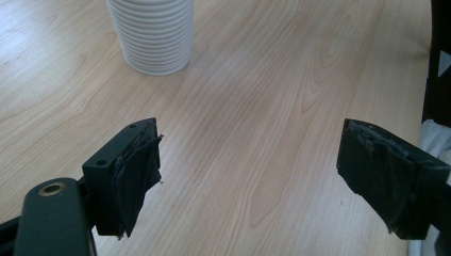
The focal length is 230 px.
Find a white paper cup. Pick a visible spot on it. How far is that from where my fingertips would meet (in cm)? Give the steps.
Where the fingertips would meet: pixel (245, 143), depth ≈ 11.4 cm
White paper cup: pixel (152, 22), depth ≈ 18.1 cm
Forward = object depth − fingertip depth = 18.1 − 11.4 = 6.7 cm
Right of the fingertips ≈ -6.7 cm
Down from the fingertips ≈ -9.0 cm
Straight-line distance = √(forward² + right² + down²) = √(6.7² + (-6.7)² + (-9.0)²) = 13.1 cm
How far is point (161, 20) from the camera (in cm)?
18.1
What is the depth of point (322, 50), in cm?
29.2
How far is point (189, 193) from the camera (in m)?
0.189
